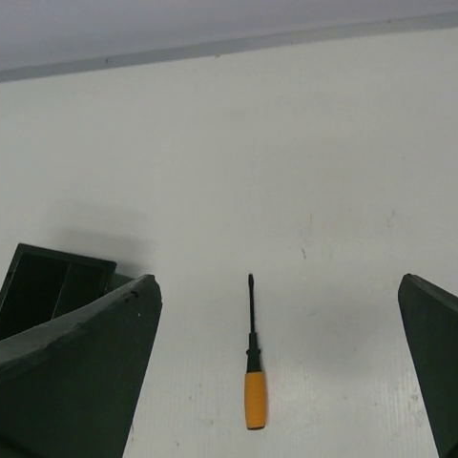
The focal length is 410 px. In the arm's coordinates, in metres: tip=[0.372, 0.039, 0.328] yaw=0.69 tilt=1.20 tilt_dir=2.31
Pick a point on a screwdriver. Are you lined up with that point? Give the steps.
Screwdriver: pixel (254, 377)
Where the gripper would land if lowered straight down: (325, 335)
Gap right in the image ~ -0.073 m
Gap up in the image ~ -0.042 m
Image right, in the arm's axes = (cos(yaw), sin(yaw)) = (cos(0.69), sin(0.69)) = (0.771, 0.637)
Image up, in the arm's axes = (-sin(yaw), cos(yaw)) = (-0.637, 0.771)
Move = gap right * image right + gap up * image up = -0.073 * (0.771, 0.637) + (-0.042) * (-0.637, 0.771) = (-0.030, -0.079) m
Target = tip + move = (0.372, 0.039) + (-0.030, -0.079) = (0.342, -0.040) m
Distance to move = sqrt((-0.030)**2 + (-0.079)**2) = 0.085 m
Lined up (within 0.02 m)? 0.085 >= 0.02, so no
